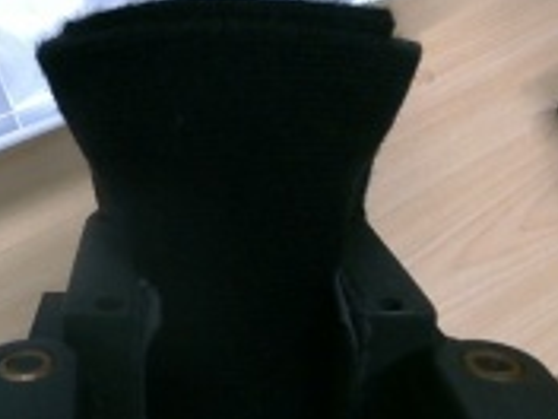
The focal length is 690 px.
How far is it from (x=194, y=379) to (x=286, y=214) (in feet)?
0.078

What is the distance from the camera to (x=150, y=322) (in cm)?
8.3

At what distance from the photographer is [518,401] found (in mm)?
71

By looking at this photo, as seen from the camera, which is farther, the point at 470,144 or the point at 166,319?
the point at 470,144

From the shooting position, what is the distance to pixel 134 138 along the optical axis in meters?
0.081

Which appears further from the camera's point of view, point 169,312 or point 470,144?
point 470,144

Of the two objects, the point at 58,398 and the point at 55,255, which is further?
the point at 55,255

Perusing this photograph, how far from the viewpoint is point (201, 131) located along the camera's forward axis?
80 mm

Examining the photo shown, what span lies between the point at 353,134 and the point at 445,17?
0.247 meters

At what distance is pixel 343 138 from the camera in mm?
85

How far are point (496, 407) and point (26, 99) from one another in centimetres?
19.6

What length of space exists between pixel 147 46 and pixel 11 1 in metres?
0.172

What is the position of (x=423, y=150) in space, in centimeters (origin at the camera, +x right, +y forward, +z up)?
(5.9, 30.8, 2.5)

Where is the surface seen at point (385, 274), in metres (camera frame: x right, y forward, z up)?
(0.013, 0.090, -0.008)

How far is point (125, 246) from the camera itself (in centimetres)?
8.8

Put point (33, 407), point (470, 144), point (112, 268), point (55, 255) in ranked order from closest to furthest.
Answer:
1. point (33, 407)
2. point (112, 268)
3. point (55, 255)
4. point (470, 144)

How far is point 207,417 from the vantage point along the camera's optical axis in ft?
0.286

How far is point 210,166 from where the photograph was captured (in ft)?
0.266

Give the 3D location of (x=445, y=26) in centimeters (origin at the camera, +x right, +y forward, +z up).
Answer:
(7.0, 31.4, 7.9)

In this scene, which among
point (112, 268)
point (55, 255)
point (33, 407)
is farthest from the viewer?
point (55, 255)

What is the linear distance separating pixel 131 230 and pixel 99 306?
12 mm

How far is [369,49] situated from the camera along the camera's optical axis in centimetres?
8.2
